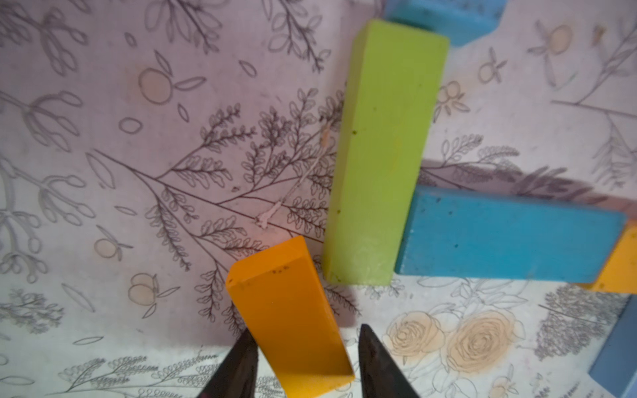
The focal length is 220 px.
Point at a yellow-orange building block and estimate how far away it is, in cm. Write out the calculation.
Location: (273, 284)
Opposite edges: (254, 338), (330, 306)
Span in pixels = √((330 - 254)² + (338 - 306)²) = 82 px
Actual span ≈ 2.8 cm
Depth = focal length × actual span / span in pixels = 220 × 2.8 / 82 = 7.5 cm
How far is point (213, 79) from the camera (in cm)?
6.5
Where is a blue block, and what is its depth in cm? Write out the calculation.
Location: (472, 234)
Opposite edges: (507, 278), (515, 196)
Span in pixels = √((515 - 507)² + (278 - 196)²) = 82 px
Actual span ≈ 3.0 cm
Depth = focal length × actual span / span in pixels = 220 × 3.0 / 82 = 8.0 cm
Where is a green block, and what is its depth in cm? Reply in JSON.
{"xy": [396, 61], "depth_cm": 6.0}
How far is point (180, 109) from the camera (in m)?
0.07
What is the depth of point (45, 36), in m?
0.06
